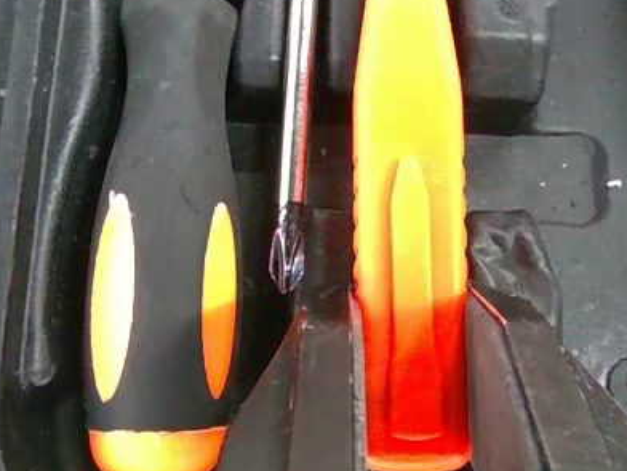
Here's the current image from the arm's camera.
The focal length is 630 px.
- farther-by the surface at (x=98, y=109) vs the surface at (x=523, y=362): 42 mm
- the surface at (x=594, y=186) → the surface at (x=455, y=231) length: 47 mm
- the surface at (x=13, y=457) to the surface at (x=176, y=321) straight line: 30 mm
